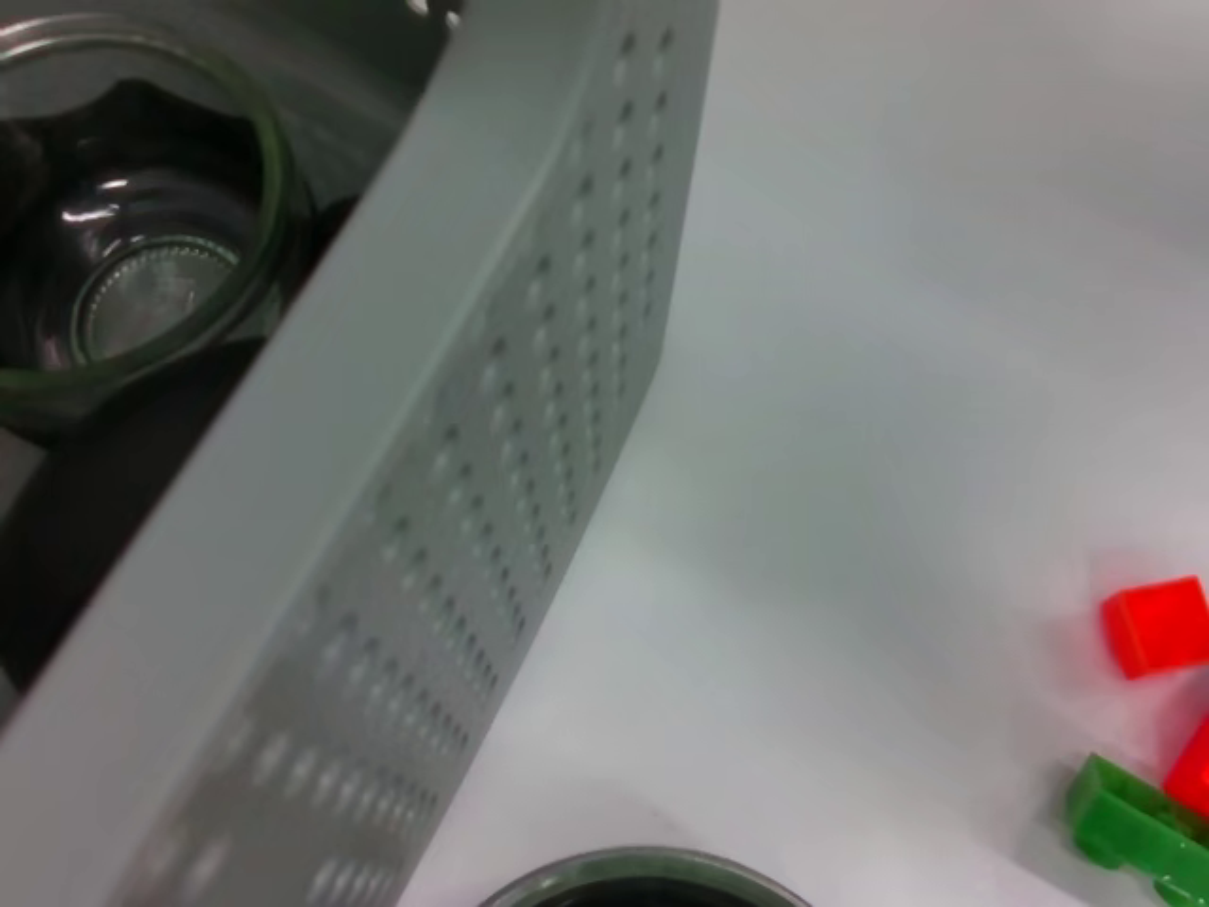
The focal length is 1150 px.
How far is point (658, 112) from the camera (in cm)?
14.2
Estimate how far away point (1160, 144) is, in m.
0.261
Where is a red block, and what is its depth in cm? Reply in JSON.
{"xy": [1157, 624], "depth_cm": 21.2}
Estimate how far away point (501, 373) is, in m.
0.121
